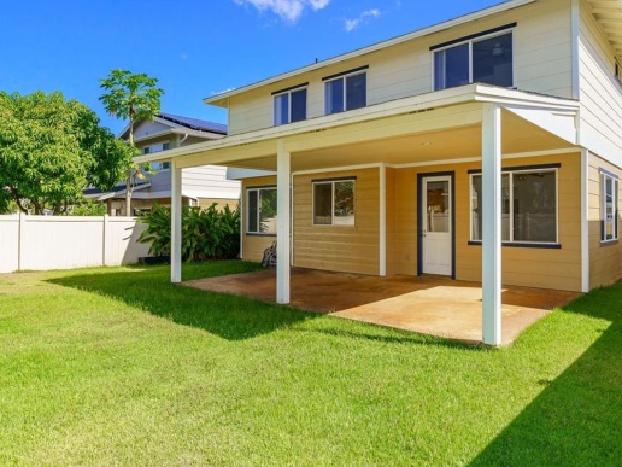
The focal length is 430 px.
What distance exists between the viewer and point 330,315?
6.55 meters

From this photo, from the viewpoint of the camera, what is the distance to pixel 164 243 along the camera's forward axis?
14441mm

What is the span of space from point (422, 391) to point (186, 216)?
39.3 feet

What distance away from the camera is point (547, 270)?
833 cm

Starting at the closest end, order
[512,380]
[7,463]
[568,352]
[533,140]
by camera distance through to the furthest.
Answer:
[7,463] → [512,380] → [568,352] → [533,140]

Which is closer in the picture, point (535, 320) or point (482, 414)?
point (482, 414)

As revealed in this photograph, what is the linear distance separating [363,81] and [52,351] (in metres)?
8.62

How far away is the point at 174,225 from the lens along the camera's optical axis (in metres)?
9.63

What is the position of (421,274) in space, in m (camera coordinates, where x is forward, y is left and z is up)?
(10.23, -2.57, -0.94)

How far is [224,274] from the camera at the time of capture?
11.3m

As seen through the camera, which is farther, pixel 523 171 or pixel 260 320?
pixel 523 171

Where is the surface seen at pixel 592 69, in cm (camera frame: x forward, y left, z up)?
(812, -535, 313)

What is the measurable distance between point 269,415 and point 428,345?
234 centimetres

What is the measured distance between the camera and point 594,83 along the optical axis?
825 centimetres

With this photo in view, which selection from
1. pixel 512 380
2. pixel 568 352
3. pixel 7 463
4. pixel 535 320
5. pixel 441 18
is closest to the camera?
pixel 7 463

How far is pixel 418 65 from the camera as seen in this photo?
931cm

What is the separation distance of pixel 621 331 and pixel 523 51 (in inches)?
204

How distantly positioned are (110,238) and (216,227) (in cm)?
331

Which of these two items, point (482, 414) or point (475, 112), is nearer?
point (482, 414)

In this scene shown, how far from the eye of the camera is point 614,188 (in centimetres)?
966

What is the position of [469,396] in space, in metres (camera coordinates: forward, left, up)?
(3.69, -1.31, -1.34)

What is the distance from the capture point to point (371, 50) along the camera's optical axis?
32.2 feet

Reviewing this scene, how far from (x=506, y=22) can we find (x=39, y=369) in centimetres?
909
